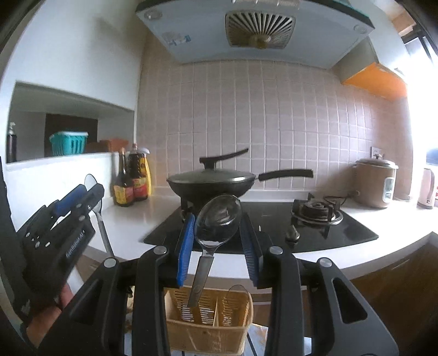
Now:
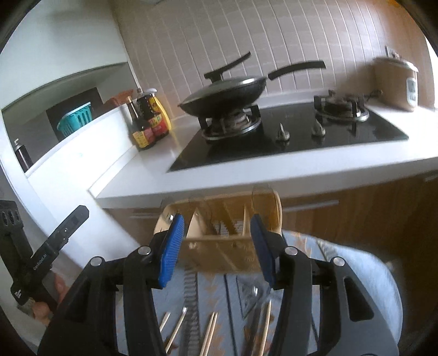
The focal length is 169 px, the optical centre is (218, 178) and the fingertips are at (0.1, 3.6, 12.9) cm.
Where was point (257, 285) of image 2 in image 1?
out of view
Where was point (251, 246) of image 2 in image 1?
[219, 334]
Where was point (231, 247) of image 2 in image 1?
[200, 332]
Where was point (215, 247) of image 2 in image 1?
[185, 330]
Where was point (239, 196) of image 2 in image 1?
[213, 290]
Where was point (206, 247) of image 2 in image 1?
[177, 328]
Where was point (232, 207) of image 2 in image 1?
[203, 297]
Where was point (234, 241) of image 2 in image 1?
[205, 329]
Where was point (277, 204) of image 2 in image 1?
[248, 303]
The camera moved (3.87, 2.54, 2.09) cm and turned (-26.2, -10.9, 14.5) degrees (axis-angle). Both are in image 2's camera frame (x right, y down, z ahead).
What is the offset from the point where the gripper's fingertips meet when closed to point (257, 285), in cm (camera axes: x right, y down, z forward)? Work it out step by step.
Same point in image 1: out of view, so can't triangulate
Depth ≈ 25.2 cm
Right of the camera ≈ 6.9 cm
Down from the camera ≈ 19.1 cm
Offset = (right, down, depth) - fingertips = (6.9, 19.1, 25.2) - (0.1, 3.6, 12.9) = (6.8, 15.5, 12.3) cm
Between the fingers? no
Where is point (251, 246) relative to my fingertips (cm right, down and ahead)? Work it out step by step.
Same point in image 1: (219, 334)
Lens distortion: too large to triangulate
Depth ≈ 20.3 cm
Right of the camera ≈ 4.2 cm
Down from the camera ≈ 8.9 cm
Offset = (right, down, depth) - fingertips = (4.2, 8.9, 20.3) - (0.1, 3.6, 12.9) = (4.1, 5.3, 7.4) cm
Between the fingers? no
